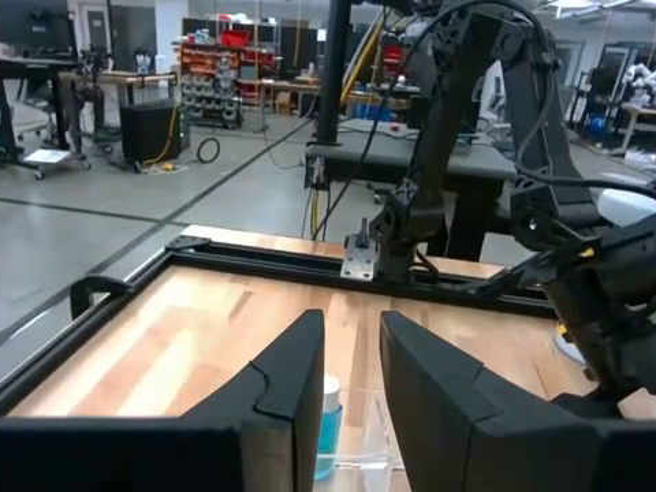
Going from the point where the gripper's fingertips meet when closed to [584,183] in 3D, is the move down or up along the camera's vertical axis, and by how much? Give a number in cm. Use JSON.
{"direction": "up", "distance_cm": 8.0}

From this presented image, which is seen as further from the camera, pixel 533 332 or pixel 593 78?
pixel 593 78

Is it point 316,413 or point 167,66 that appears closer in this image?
point 316,413

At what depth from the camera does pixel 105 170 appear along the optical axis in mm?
4034

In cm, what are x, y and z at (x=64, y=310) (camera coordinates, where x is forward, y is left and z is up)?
(202.0, 123.8, -30.5)

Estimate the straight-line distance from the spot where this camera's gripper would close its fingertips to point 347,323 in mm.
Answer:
509

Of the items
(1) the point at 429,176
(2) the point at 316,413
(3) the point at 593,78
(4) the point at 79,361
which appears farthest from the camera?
(3) the point at 593,78

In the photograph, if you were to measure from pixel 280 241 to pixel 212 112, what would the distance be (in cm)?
475.1

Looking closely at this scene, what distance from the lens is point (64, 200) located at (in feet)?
10.72

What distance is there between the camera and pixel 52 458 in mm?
35

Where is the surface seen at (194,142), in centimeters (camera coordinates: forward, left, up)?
(501.0, 152.7, 118.0)

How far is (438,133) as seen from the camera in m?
0.58

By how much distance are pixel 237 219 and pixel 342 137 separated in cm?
225.6

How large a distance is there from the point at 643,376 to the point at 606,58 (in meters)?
5.30

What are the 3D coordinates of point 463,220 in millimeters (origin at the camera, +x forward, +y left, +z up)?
(981, -296, 55)

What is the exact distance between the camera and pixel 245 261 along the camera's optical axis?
725mm

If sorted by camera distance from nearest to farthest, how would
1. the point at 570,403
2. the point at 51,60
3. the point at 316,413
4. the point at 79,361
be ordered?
the point at 316,413, the point at 570,403, the point at 79,361, the point at 51,60

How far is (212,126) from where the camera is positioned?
5440 mm

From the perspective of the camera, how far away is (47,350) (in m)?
0.47

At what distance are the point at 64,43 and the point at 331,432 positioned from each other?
164.62 inches

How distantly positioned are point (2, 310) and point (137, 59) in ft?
11.51

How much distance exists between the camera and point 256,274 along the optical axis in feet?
2.33

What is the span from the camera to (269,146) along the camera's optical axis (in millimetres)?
5135

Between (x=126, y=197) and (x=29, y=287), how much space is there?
1.42 metres

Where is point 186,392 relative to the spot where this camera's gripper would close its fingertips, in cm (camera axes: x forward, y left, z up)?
(34.6, 15.4, -13.4)

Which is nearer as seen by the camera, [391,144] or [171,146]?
[391,144]

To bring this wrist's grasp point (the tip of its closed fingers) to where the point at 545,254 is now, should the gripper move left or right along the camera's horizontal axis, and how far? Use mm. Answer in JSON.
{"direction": "right", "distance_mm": 204}
